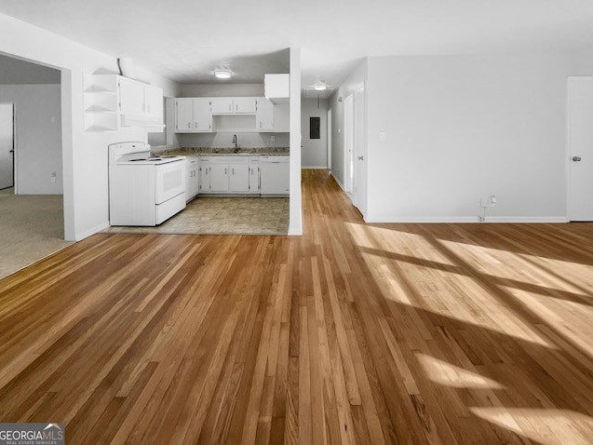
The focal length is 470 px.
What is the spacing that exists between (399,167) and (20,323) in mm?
4990

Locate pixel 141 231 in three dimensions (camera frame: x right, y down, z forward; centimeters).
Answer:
(-202, 11, 606)

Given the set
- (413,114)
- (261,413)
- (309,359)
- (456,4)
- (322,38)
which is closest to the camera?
(261,413)

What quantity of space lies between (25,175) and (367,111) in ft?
23.3

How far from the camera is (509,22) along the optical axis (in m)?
4.54

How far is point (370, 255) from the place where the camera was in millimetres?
4798

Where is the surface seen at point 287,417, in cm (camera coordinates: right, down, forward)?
(-4, 82, 197)

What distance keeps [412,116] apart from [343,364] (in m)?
4.75

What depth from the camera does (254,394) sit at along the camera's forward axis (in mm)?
2156

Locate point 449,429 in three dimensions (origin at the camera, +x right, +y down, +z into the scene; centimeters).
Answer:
(61, 83, 187)

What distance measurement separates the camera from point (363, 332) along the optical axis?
287cm

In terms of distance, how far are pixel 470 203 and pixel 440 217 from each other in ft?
1.51

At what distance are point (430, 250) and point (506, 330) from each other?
2118 mm

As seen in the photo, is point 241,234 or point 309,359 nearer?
point 309,359

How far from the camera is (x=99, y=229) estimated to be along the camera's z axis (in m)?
6.03

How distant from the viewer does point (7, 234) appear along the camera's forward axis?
578cm

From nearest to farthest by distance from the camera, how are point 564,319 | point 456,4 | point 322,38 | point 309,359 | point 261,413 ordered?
point 261,413 < point 309,359 < point 564,319 < point 456,4 < point 322,38

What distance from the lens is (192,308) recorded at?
10.7 ft

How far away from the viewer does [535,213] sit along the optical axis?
21.5 feet

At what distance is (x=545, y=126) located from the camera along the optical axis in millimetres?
6390

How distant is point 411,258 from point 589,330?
6.36 ft

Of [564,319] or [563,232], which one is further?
[563,232]
